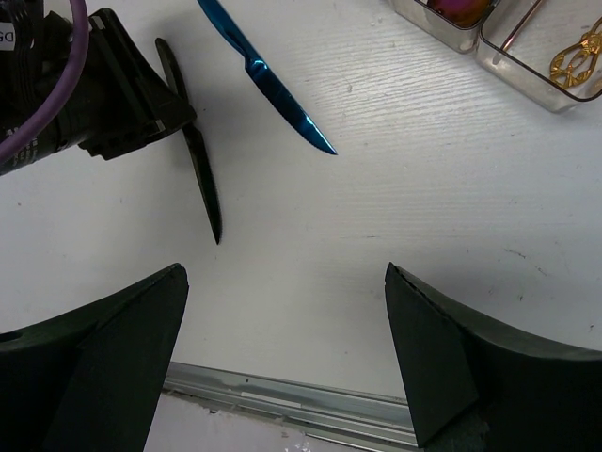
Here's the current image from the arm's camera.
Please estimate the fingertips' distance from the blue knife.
About 24.4 cm
